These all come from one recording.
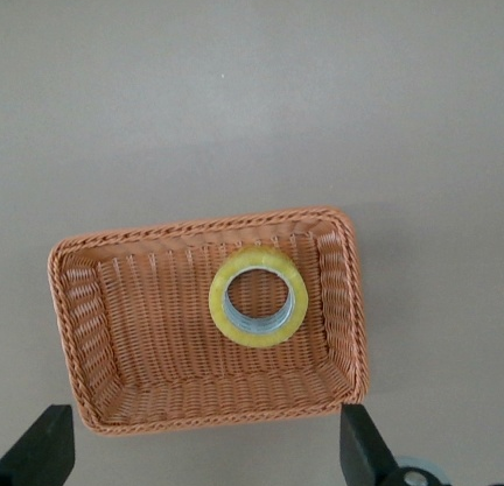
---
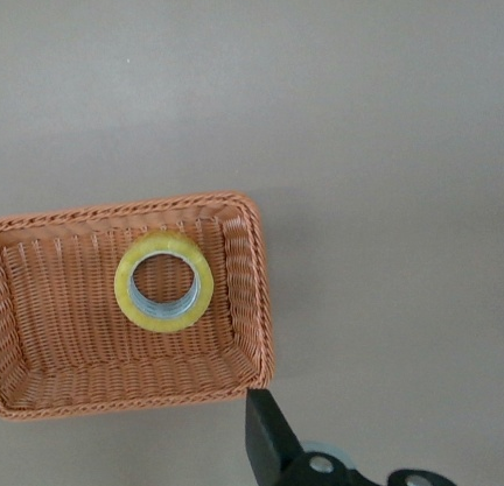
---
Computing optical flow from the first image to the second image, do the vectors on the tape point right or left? left
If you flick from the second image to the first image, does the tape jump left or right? right
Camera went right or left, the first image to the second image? right
